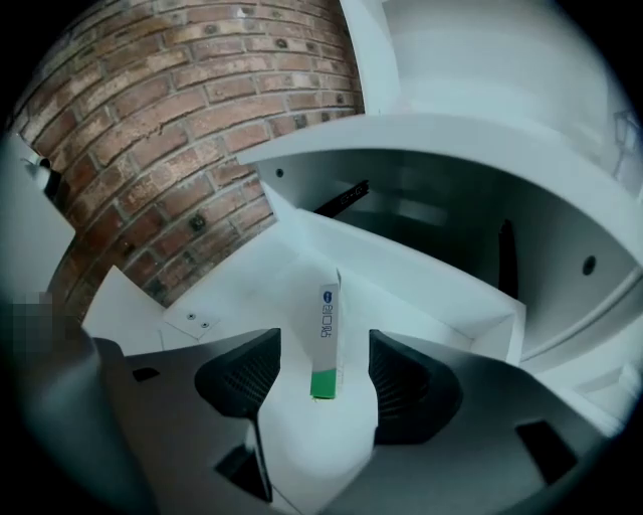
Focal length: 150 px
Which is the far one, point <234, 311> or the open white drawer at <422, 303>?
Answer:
Point <234, 311>.
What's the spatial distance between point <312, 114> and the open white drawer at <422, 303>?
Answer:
About 52.8 cm.
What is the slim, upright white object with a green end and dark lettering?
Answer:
It appears to be a small, narrow box or packet with printed lettering.
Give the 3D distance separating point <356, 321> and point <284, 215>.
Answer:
About 21.8 cm.
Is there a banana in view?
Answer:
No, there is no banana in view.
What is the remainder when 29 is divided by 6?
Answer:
The remainder is five.
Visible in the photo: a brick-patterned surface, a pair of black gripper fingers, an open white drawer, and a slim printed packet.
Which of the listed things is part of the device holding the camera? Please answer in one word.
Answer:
Fingers
